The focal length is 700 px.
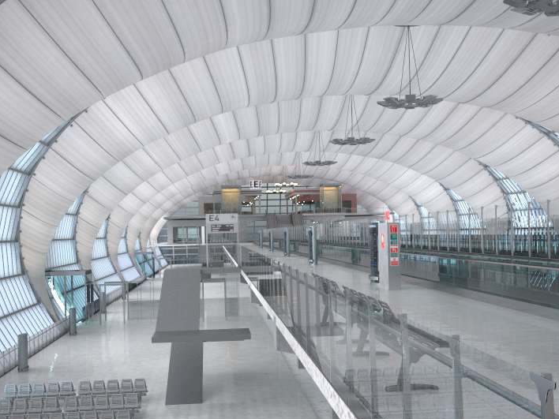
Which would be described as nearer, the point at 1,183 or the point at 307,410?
the point at 307,410

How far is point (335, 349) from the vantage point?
7.02 meters

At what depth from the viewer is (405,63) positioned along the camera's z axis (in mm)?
47163

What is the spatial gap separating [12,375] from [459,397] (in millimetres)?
34140

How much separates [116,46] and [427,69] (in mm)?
25682

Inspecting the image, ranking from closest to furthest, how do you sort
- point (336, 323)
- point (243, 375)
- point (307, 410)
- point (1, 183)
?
point (336, 323)
point (307, 410)
point (243, 375)
point (1, 183)

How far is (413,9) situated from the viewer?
3297 cm

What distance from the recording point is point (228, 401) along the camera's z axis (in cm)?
2741

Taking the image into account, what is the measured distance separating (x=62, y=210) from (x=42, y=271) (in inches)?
177

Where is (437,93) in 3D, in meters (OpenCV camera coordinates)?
(11.76, -8.60, 52.06)

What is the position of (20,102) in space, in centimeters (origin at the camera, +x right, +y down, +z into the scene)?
(-1041, -428, 2845)

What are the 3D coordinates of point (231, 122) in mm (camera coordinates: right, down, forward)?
(-4384, -7973, 64675)

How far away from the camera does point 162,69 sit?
33.3 m

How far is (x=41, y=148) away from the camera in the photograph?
43146 millimetres

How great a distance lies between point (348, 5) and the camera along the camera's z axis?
3132 cm

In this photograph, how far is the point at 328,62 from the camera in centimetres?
4636

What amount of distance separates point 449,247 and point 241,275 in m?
14.0

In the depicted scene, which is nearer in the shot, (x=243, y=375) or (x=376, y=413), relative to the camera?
(x=376, y=413)

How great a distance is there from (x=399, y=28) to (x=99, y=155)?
2119cm

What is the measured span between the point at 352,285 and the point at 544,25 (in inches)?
855

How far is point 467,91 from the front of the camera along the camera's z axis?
50.7 meters

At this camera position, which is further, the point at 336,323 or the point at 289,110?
the point at 289,110

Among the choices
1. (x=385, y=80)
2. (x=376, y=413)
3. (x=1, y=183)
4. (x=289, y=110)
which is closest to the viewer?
(x=376, y=413)
